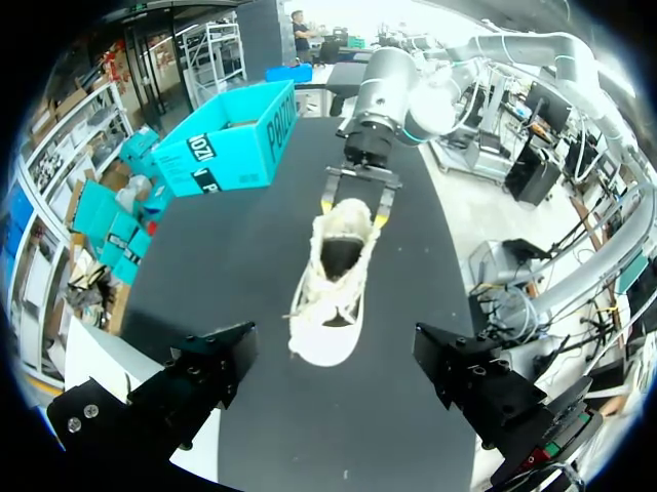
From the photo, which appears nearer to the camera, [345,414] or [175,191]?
[345,414]

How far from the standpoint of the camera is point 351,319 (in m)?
0.262

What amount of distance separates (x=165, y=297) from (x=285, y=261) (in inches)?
9.73

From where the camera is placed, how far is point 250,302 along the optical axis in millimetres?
316

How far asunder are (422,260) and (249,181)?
15.34 inches

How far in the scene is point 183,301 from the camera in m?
0.306

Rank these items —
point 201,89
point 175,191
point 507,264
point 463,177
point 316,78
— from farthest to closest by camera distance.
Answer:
point 201,89
point 463,177
point 316,78
point 507,264
point 175,191

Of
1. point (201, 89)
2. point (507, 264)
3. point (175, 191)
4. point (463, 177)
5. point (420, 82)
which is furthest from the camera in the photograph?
point (201, 89)

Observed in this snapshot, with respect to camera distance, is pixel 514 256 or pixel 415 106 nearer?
pixel 415 106

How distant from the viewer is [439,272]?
0.353 metres

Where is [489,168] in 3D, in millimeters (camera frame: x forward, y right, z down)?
(1572, 1474, -797)

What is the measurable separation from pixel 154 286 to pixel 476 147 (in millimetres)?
2236

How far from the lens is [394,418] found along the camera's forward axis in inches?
8.94

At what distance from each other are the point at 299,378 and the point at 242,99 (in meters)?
0.821

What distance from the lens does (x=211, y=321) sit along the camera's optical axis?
294mm

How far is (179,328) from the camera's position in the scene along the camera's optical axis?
28.1 centimetres

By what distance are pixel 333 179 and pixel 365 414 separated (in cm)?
37.3

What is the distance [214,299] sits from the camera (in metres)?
0.314

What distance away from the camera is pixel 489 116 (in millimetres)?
1362

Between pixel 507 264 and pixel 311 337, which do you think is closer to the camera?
pixel 311 337

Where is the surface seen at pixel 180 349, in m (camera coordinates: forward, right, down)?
(0.060, -0.058, 0.037)

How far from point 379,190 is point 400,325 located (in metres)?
0.291

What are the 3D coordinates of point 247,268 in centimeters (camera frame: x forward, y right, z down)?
(34.8, -14.7, 2.7)
